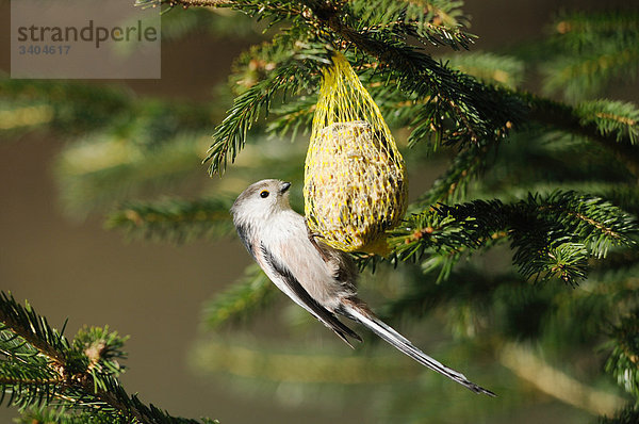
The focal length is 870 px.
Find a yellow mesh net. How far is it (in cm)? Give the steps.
Location: (353, 166)
Edges: (340, 53), (361, 249)
Apparent span = √((361 - 340)² + (249 - 53)²) = 197 px
Real span ≈ 11.3 cm
Distance = focal length × real span / apparent span = 870 × 11.3 / 197 = 49.9 cm
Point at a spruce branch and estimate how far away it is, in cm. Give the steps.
Location: (525, 228)
Edges: (391, 232), (638, 230)
Apparent span = √((638 - 391)² + (232 - 230)²) = 247 px
Real span ≈ 13.7 cm
Distance = focal length × real span / apparent span = 870 × 13.7 / 247 = 48.3 cm
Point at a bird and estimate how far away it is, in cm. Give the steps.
Location: (315, 271)
Edges: (236, 198), (494, 394)
Apparent span = √((494 - 236)² + (394 - 198)²) = 324 px
Real span ≈ 21.4 cm
Distance = focal length × real span / apparent span = 870 × 21.4 / 324 = 57.5 cm
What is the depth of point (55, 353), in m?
0.457
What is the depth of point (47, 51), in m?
0.822
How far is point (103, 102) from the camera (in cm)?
74.7
